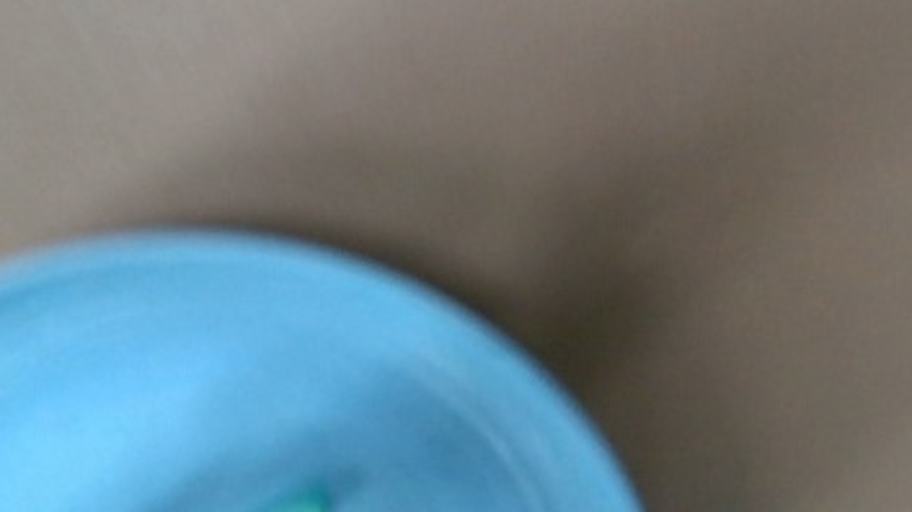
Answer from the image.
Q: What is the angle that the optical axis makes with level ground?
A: 77 deg
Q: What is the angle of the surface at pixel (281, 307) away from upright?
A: 57 deg
